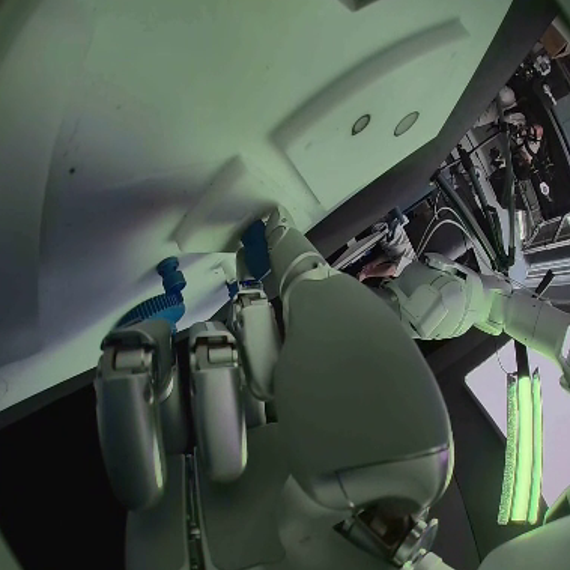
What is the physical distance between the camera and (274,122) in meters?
0.075

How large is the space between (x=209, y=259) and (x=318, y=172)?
9.3 centimetres

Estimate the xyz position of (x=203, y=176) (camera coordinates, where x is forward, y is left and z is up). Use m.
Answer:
(0.079, 0.035, 0.037)

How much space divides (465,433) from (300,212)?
223.8cm

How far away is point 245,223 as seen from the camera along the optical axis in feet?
0.400

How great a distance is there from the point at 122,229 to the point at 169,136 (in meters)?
0.039

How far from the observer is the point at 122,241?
0.072 m

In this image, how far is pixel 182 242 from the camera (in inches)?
3.84

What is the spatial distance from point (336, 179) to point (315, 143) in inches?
2.28

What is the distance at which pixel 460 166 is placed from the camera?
50.8cm

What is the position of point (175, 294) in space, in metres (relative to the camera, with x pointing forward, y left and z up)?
(0.113, 0.066, -0.004)

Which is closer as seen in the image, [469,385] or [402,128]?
[402,128]

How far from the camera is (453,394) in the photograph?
1605mm

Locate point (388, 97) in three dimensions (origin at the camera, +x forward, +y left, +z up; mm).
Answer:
(80, -52, 79)

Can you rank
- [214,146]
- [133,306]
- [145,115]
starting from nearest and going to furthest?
[145,115] < [214,146] < [133,306]

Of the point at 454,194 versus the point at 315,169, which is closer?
the point at 315,169

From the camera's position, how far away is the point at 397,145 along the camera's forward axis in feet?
0.464

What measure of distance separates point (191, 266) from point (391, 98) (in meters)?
0.152

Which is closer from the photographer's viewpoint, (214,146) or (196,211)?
(214,146)

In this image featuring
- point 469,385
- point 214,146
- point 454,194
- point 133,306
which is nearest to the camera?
point 214,146

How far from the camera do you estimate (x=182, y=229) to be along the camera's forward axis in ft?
0.311

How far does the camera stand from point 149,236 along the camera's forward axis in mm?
85

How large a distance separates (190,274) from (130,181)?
9.8 centimetres
